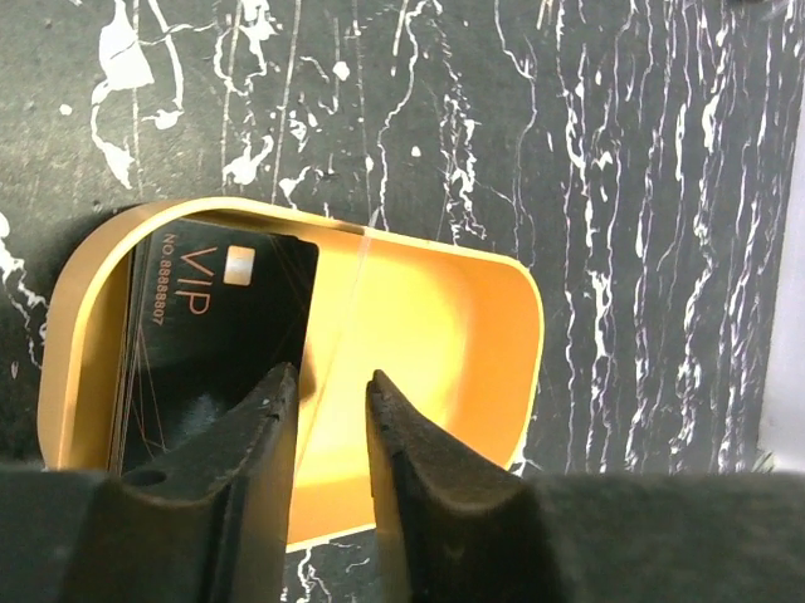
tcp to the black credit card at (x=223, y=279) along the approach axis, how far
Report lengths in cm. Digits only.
2.5
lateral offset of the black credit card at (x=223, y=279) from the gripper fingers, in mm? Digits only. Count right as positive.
-31
